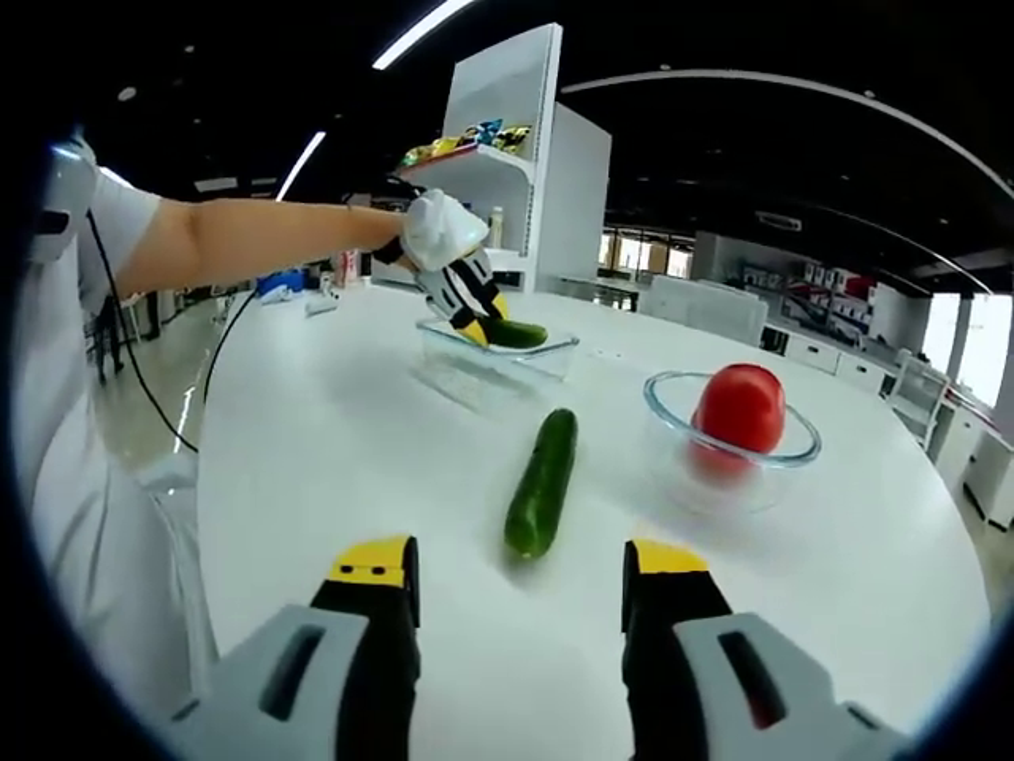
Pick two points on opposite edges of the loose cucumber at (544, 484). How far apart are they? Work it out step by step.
Actual span ≈ 2.9 cm
Endpoints: (522, 478), (566, 490)
Apparent span = √((566 - 522)² + (490 - 478)²) = 46 px
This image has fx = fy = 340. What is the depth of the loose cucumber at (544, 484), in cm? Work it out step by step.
Distance from the camera = focal length · actual span / apparent span = 340 · 2.9 / 46 = 21.4 cm
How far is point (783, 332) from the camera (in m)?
1.786
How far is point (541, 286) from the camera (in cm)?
293.6
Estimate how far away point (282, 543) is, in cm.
14.6
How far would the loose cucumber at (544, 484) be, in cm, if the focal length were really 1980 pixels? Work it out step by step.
Distance from the camera = focal length · actual span / apparent span = 1980 · 2.9 / 46 = 124.8 cm
